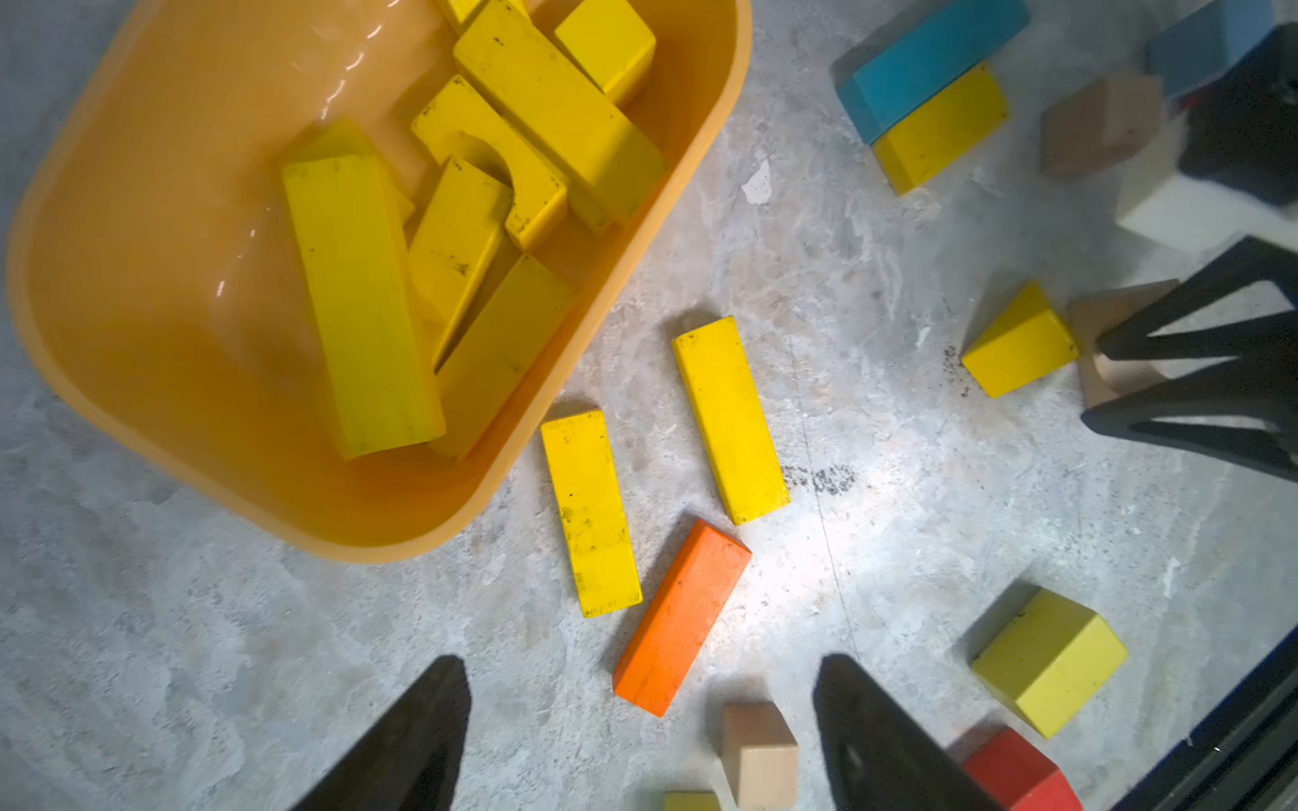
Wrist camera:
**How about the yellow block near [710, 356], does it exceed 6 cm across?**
Nope

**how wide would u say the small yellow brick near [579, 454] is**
2.9 cm

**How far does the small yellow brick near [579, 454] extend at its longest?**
8.9 cm end to end.

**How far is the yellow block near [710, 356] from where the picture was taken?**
Roughly 21.2 cm from the viewpoint.

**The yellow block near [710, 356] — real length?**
Looks like 8.9 cm.

